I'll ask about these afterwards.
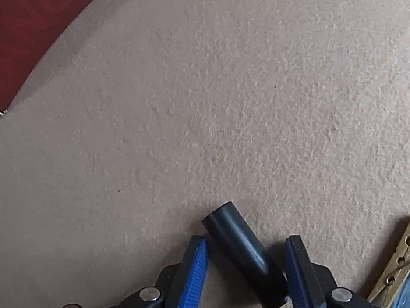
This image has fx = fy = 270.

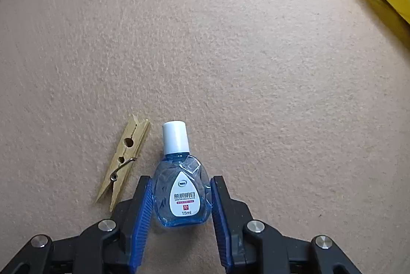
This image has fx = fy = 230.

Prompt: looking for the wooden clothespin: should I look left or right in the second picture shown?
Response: Left

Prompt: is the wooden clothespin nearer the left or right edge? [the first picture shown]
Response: Right

